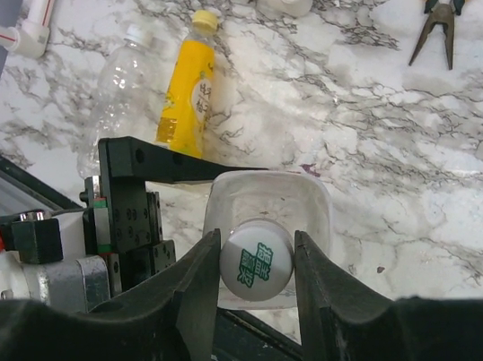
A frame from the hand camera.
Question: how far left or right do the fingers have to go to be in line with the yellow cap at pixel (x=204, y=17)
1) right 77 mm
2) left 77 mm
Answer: 2) left 77 mm

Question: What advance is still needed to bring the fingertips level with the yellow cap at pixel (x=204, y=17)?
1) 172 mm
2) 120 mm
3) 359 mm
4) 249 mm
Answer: 3) 359 mm

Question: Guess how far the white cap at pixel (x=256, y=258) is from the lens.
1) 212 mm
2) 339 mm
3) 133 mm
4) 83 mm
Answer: 3) 133 mm

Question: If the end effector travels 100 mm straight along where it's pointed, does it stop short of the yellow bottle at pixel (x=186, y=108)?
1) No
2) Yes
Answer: 2) Yes

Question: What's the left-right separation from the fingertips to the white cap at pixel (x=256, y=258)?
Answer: Left 1 mm

